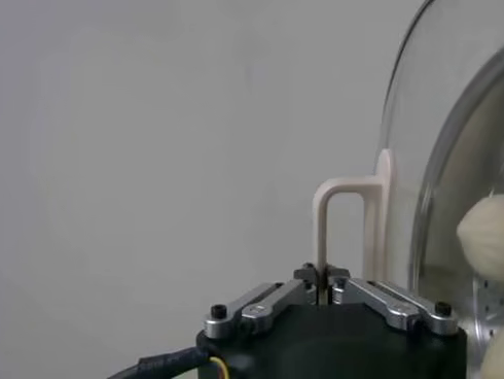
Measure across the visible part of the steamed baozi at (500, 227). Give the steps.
True size ≈ 7.5 cm
Opposite edges: (500, 195), (500, 282)
Size in the image = 282 − 195 = 87 px
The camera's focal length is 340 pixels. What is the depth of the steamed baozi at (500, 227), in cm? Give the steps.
Distance from the camera = focal length × true size ÷ size in the image = 340 × 7.5 ÷ 87 = 29.3 cm
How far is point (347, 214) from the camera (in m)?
0.558
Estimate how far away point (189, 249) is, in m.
0.564
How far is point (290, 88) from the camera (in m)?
0.522
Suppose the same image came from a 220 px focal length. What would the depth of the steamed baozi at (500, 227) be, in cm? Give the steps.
Distance from the camera = focal length × true size ÷ size in the image = 220 × 7.5 ÷ 87 = 19.0 cm
